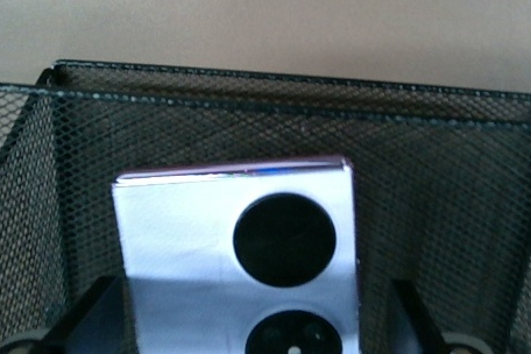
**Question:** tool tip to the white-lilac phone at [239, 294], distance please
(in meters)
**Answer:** 0.022 m

